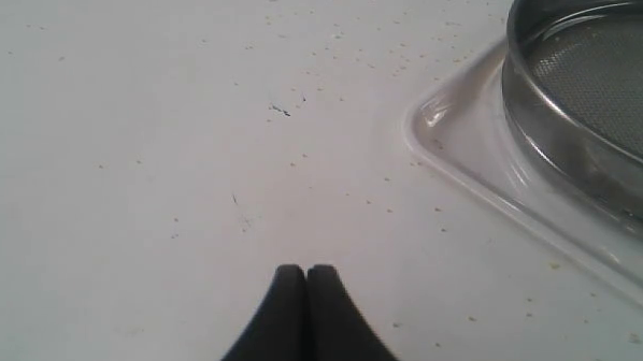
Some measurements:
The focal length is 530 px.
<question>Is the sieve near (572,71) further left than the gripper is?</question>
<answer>no</answer>
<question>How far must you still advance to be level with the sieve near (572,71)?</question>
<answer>The sieve near (572,71) is 21.8 cm ahead.</answer>
